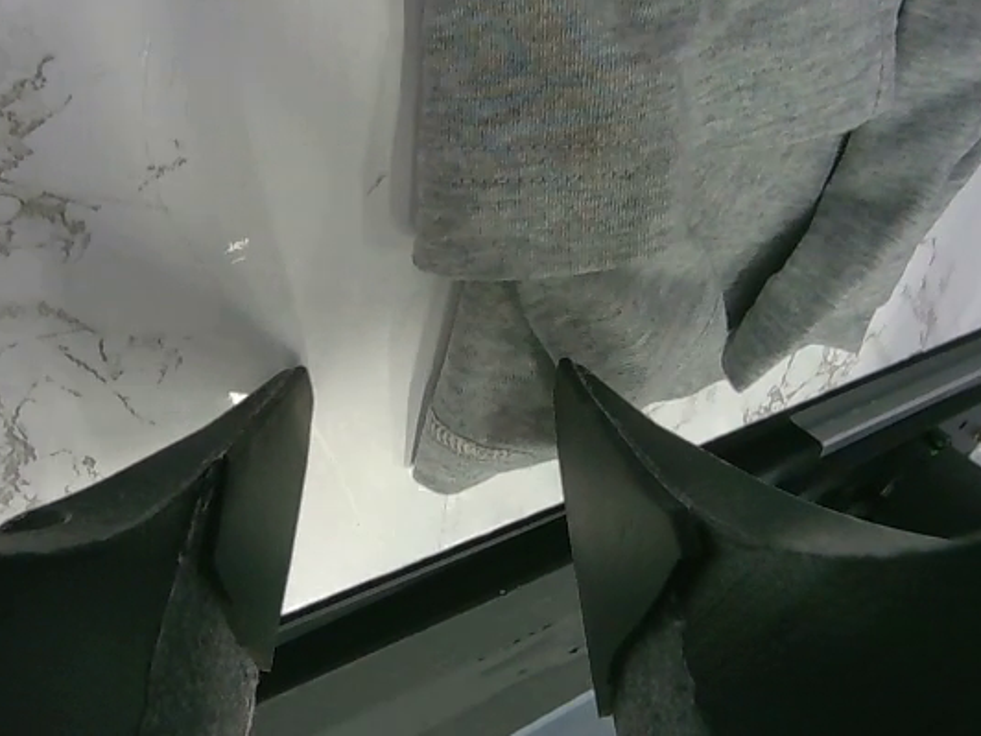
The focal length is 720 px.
How distant is the grey cloth seen at (718,71) from the gripper fingertips? About 94 millimeters.
